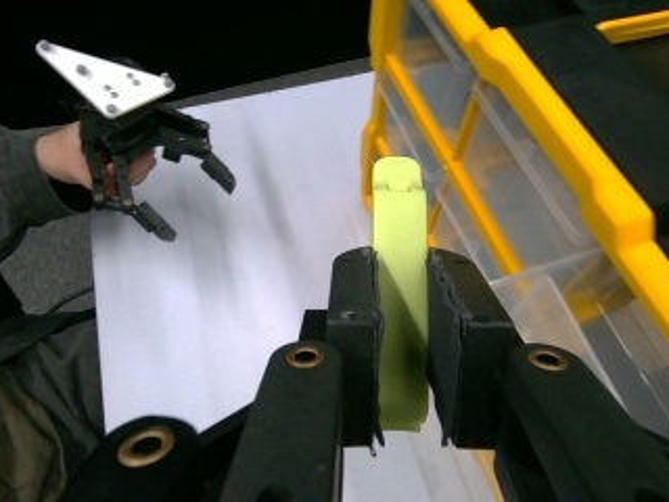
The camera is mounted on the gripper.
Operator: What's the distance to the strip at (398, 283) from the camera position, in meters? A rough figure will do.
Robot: 0.09 meters.
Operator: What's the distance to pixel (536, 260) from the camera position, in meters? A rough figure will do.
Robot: 0.26 meters.
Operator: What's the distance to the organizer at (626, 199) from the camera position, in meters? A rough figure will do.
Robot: 0.18 meters.
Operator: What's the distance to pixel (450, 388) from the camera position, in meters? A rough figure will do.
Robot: 0.07 meters.
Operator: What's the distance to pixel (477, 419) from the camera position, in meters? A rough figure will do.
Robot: 0.07 meters.
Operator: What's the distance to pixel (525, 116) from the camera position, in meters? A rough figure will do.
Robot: 0.22 meters.
